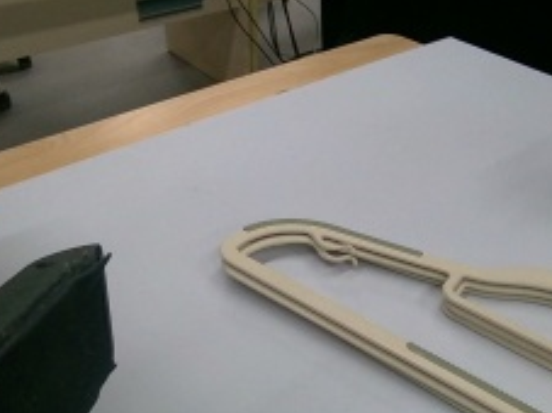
d_depth(the spot at <244, 95>, the spot at <215, 144>) - 4.8 inches
the spot at <120, 105> distance to camera - 72.6 inches
the spot at <421, 402>-the spot at <83, 355> closer to camera - the spot at <83, 355>
range the spot at <215, 144> to the spot at <71, 115> - 57.4 inches
farther of the spot at <139, 197> and the spot at <71, 115> - the spot at <71, 115>
